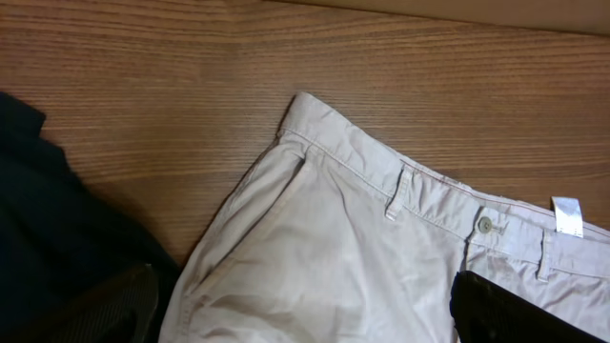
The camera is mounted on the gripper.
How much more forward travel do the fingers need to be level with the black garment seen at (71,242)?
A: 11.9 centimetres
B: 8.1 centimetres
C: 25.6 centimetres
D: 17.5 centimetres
A
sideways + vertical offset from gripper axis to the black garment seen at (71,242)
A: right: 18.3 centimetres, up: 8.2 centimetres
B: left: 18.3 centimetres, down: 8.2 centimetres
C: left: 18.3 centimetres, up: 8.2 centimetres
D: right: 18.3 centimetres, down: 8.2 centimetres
B
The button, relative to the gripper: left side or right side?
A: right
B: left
A
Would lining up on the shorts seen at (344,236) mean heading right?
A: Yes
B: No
A
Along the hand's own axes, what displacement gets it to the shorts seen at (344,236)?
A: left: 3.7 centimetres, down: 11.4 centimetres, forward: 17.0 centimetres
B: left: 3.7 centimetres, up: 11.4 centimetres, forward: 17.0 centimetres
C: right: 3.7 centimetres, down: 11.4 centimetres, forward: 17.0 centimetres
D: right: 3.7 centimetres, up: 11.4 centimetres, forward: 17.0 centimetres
C
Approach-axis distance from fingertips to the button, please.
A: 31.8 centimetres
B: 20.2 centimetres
B
